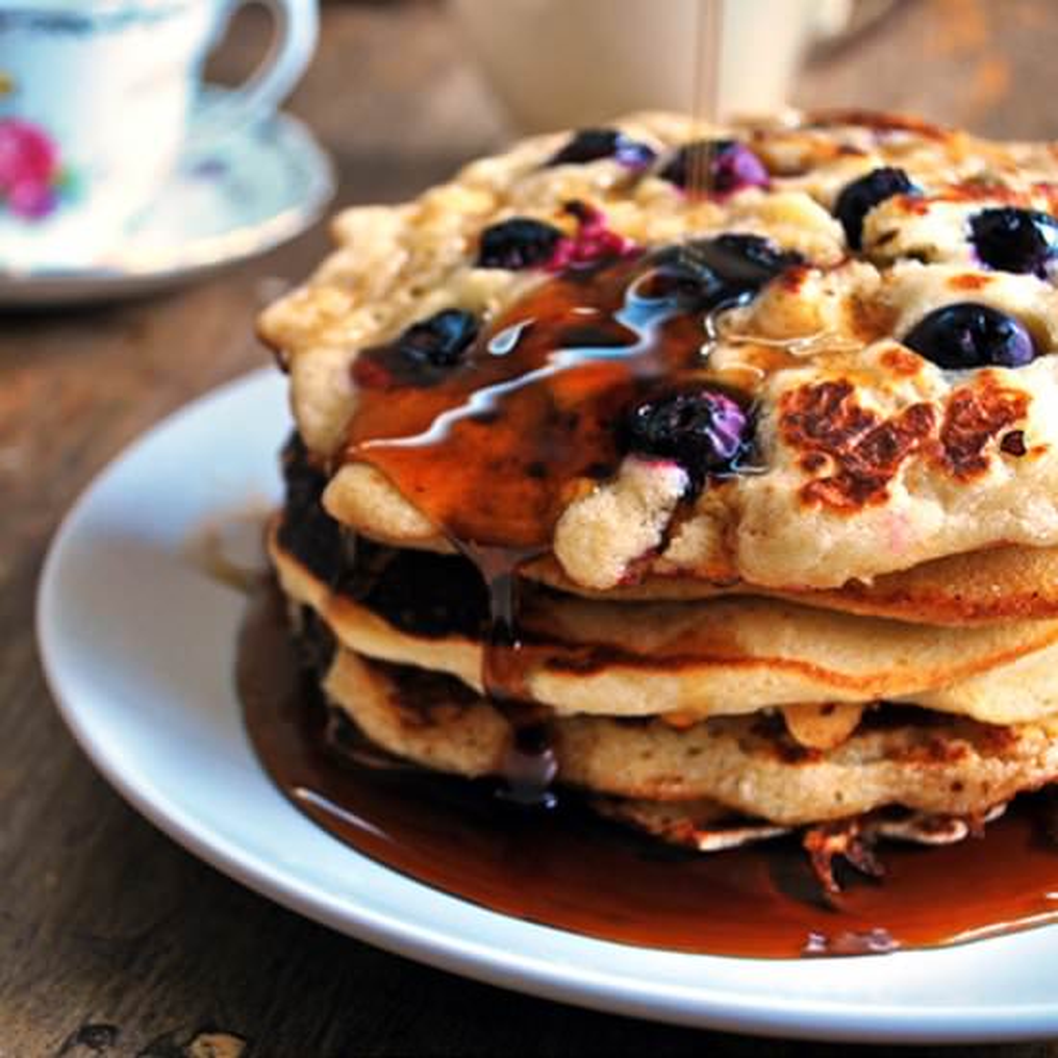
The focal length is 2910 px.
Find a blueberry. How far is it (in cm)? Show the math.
Pixel: (714, 270)
Edge pixels: (639, 285), (799, 256)
Span in the image = √((799 − 639)² + (285 − 256)²) = 163 px
Real span ≈ 1.6 cm
Depth = focal length × real span / span in the image = 2910 × 1.6 / 163 = 28.6 cm
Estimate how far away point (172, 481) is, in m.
0.349
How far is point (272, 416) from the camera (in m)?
0.364
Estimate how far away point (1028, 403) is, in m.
0.263
